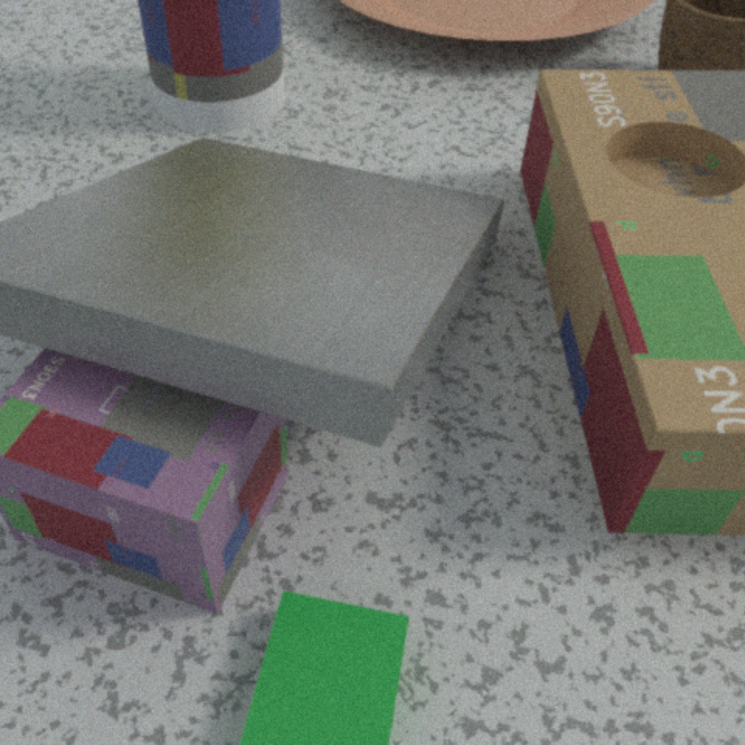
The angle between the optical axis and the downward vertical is 43 degrees.
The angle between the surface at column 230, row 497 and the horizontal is 90 degrees.
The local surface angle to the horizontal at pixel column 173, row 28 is 90 degrees.
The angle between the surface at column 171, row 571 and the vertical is 0 degrees.
